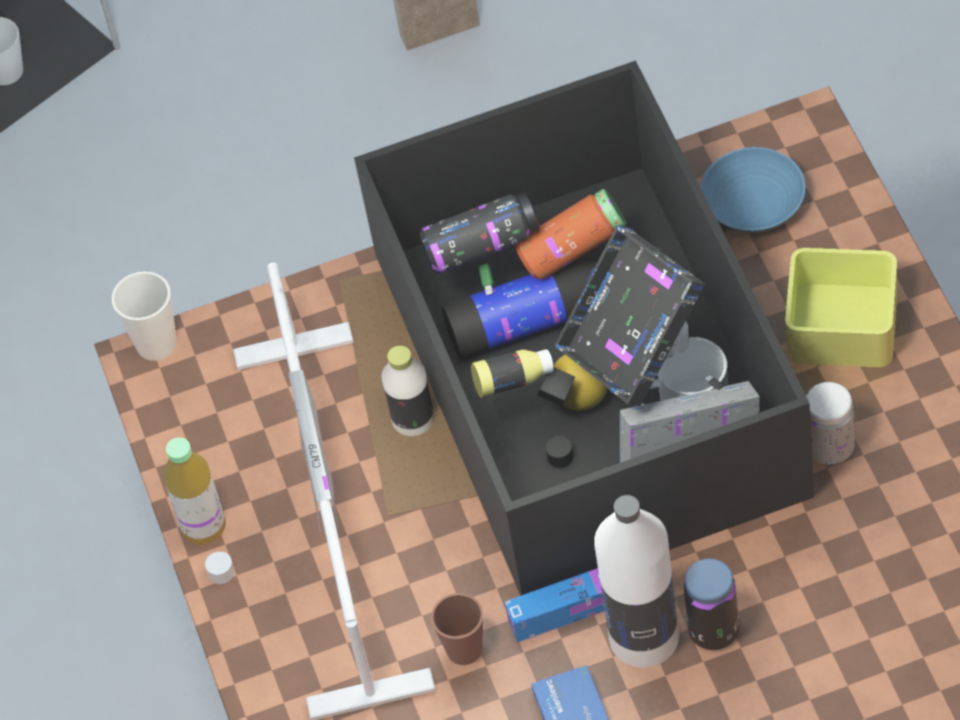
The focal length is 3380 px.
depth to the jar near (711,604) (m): 4.15
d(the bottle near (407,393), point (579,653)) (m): 0.41
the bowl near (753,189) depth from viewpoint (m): 4.64
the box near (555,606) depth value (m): 4.25
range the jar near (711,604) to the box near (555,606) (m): 0.21
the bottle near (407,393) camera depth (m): 4.39
